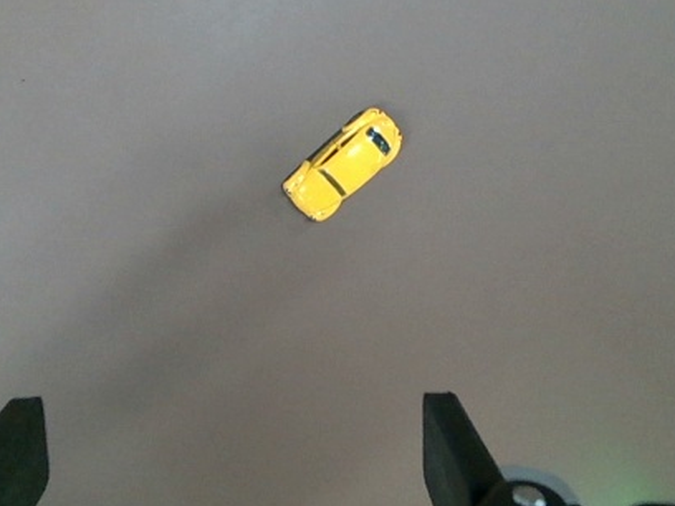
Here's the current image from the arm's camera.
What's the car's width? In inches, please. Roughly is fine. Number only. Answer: 2
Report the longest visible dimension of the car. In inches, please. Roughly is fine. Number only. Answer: 4
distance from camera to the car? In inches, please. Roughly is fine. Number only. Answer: 20
